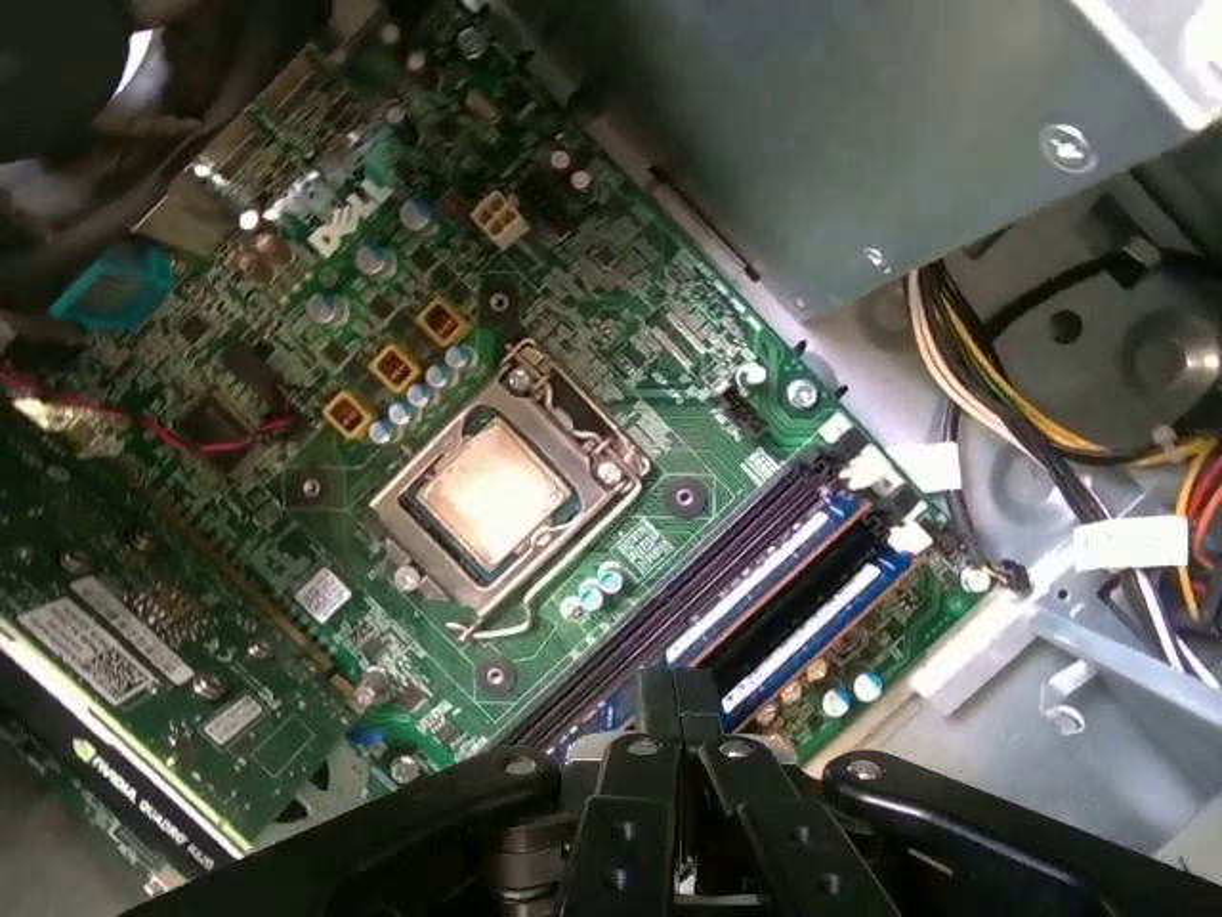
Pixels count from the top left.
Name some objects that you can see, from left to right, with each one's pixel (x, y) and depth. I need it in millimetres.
red wire: [20, 383], 204 mm
black cooling fan: [104, 102], 133 mm
green computer motherboard: [449, 396], 208 mm
silver CPU processor: [529, 472], 208 mm
multicolored wire bundle: [953, 342], 203 mm

